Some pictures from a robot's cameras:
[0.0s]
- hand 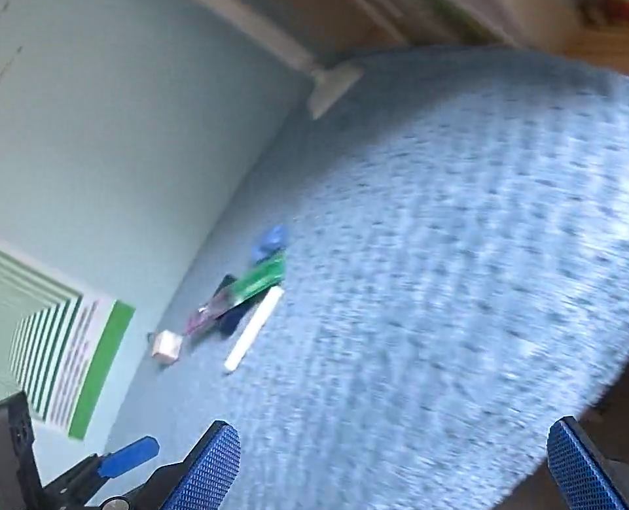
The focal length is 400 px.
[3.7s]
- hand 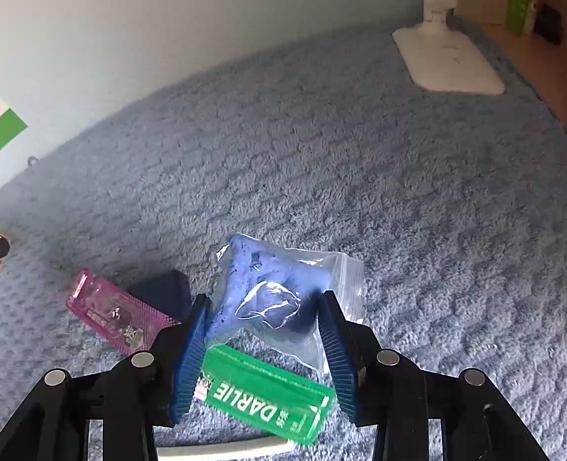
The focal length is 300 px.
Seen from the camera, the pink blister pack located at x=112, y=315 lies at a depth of 19.7 centimeters.
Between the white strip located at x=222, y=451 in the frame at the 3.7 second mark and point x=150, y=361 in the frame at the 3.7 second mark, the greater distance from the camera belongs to the white strip located at x=222, y=451 in the frame at the 3.7 second mark.
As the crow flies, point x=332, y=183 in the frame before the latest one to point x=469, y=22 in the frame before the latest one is 24.6 centimeters.
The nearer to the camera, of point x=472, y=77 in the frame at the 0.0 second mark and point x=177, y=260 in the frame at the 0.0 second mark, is point x=472, y=77 in the frame at the 0.0 second mark.
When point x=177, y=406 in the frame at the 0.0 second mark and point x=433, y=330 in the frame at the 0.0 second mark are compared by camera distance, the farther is point x=177, y=406 in the frame at the 0.0 second mark.
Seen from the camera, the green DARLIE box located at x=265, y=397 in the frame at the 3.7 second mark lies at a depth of 16.8 centimeters.
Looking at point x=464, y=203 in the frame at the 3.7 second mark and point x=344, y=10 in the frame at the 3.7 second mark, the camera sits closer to point x=464, y=203 in the frame at the 3.7 second mark.
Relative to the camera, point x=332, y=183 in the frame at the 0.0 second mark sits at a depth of 44.7 centimeters.
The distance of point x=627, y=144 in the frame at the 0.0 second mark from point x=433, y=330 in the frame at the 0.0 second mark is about 17.5 centimeters.
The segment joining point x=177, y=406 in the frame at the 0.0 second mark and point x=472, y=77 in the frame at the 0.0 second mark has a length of 57.0 centimeters.
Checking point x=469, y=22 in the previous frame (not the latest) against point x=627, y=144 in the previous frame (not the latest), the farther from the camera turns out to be point x=469, y=22 in the previous frame (not the latest).
